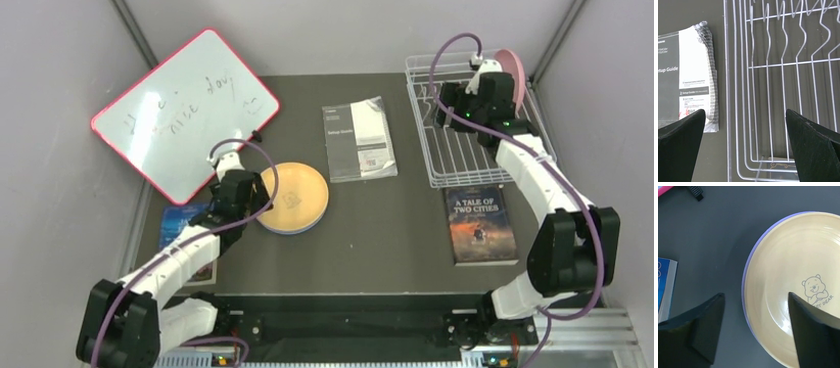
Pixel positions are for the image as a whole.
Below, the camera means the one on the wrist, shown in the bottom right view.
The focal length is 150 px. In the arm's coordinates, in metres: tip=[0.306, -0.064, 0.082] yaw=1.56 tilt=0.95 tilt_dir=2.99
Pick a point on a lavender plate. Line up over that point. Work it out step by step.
Lavender plate: at (745, 277)
Going straight down, the gripper lands at: (751, 294)
Gap right in the image ≈ -0.007 m
Gap up in the image ≈ 0.021 m
Image right, in the arm's axes = (cos(yaw), sin(yaw)) = (cos(1.56), sin(1.56)) = (0.011, 1.000)
Image up, in the arm's axes = (-sin(yaw), cos(yaw)) = (-1.000, 0.011)
Move = gap right · image right + gap up · image up = -0.007 · (0.011, 1.000) + 0.021 · (-1.000, 0.011) = (-0.021, -0.007) m
Goal = tip + move = (0.306, -0.064) + (-0.021, -0.007) = (0.285, -0.071) m
Length of the move = √((-0.021)² + (-0.007)²) = 0.022 m
Already lined up (within 0.02 m)? 0.022 ≥ 0.02, so no
